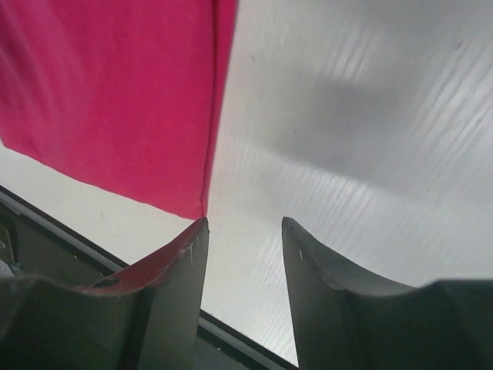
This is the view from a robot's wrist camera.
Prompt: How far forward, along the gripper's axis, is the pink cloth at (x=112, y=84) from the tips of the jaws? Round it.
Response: Around 4 in to go.

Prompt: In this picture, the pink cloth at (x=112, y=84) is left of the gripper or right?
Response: Easy: left.

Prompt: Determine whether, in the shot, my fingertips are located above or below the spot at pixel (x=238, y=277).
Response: The fingertips appear above the spot at pixel (x=238, y=277) in the shot.

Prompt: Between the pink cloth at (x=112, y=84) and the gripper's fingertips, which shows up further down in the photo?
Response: The gripper's fingertips are further down in the photo.

